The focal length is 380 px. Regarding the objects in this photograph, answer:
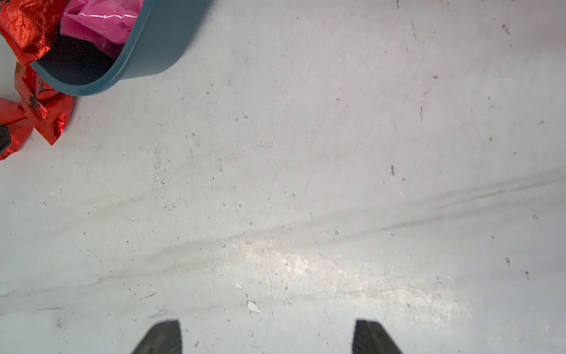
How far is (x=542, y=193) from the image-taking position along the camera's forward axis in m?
0.179

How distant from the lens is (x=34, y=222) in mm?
344

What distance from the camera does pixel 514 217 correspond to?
186mm

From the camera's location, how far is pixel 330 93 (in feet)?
0.679

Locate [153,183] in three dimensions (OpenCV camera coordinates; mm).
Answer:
(-95, 3, 275)

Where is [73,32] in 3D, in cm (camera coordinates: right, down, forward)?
(-11.8, -7.6, 20.1)

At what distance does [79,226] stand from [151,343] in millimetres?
270

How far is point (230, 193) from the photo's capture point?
9.80 inches

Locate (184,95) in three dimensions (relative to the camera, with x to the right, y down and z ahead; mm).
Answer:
(-67, -51, 248)

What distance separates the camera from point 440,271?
0.676 feet

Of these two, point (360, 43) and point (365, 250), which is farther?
point (365, 250)

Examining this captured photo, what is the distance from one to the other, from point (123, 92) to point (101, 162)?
5.8 centimetres

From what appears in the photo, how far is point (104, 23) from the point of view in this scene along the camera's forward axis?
19.2 centimetres

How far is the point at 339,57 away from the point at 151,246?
7.46 inches

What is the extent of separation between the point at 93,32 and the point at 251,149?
111mm

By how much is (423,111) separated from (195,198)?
156mm

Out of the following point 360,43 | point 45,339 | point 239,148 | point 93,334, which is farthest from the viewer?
point 45,339

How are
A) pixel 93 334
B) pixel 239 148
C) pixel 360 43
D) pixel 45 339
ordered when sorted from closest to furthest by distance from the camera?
1. pixel 360 43
2. pixel 239 148
3. pixel 93 334
4. pixel 45 339

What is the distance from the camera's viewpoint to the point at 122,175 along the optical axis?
286 mm

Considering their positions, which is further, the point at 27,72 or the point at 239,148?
the point at 27,72

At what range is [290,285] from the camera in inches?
9.67

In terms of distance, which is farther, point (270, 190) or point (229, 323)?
point (229, 323)

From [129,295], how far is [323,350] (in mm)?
160
